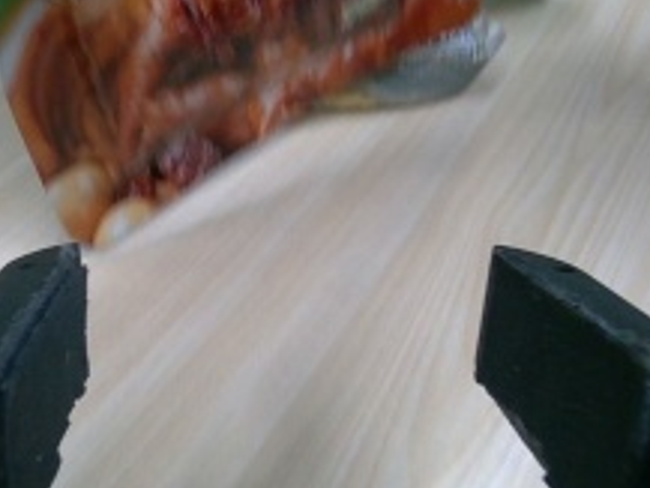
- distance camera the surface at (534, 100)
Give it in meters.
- 0.289 m
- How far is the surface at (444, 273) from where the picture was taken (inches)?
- 8.7 in
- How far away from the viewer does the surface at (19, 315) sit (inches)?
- 3.0 in
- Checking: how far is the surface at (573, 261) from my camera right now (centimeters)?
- 23.5 cm
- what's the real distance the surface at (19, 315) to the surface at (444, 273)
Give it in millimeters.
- 164 mm
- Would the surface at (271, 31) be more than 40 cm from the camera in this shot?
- no
